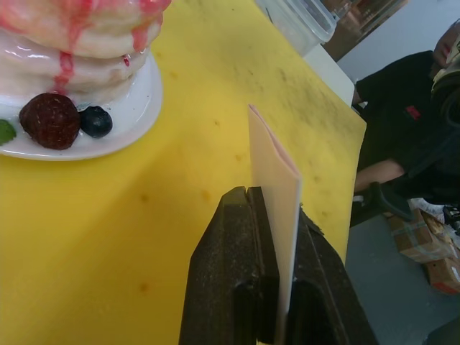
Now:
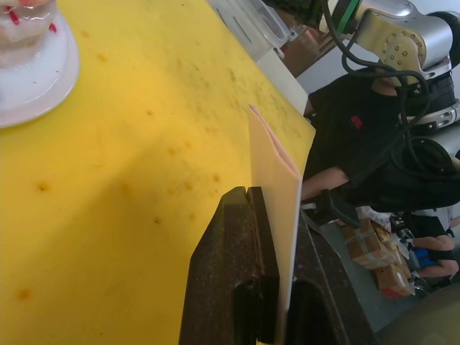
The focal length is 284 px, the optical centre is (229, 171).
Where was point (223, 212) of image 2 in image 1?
on the gripper
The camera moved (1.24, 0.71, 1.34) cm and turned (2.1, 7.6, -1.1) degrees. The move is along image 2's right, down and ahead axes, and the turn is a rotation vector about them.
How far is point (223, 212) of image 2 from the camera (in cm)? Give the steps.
In image 1: it moves with the camera, so can't triangulate
Estimated depth ≈ 6.8 cm
